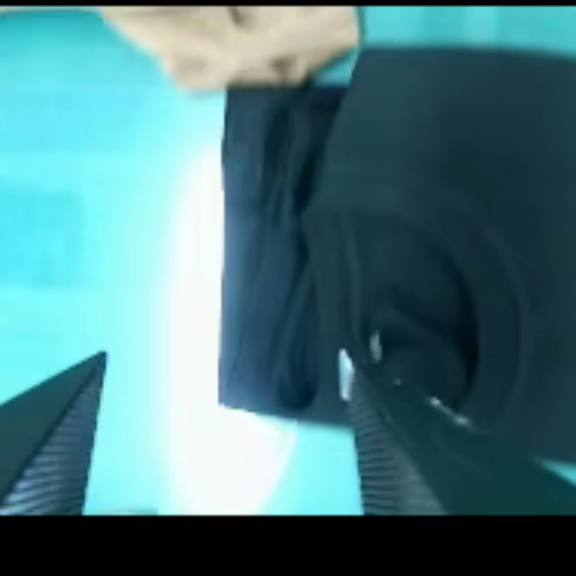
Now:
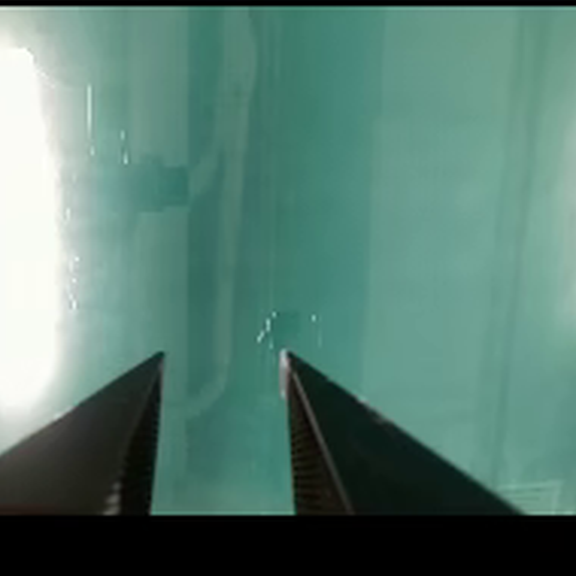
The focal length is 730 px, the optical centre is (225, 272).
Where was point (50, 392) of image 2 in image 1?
out of view
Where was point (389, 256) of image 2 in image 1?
out of view
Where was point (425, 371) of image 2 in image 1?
out of view
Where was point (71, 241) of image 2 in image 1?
[295, 464]
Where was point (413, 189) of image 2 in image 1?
out of view
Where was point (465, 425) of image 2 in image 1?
out of view
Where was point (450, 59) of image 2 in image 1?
out of view
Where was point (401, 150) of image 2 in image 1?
out of view
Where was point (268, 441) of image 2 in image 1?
out of view
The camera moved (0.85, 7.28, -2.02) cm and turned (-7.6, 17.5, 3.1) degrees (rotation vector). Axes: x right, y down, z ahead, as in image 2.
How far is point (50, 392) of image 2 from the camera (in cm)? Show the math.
Same point in image 1: out of view, so can't triangulate
Depth ≈ 44.8 cm
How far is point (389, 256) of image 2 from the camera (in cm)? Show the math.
Same point in image 1: out of view, so can't triangulate
Depth ≈ 45.9 cm
